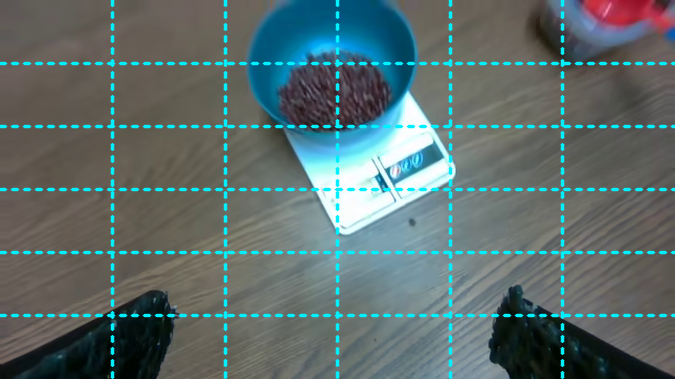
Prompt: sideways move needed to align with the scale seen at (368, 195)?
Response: Right: 3.3 cm.

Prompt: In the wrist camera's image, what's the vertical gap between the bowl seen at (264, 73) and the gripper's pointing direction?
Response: Up: 2.4 cm.

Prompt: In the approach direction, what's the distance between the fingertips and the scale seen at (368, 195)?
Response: 27.4 cm.

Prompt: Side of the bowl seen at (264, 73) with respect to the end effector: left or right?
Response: Left.

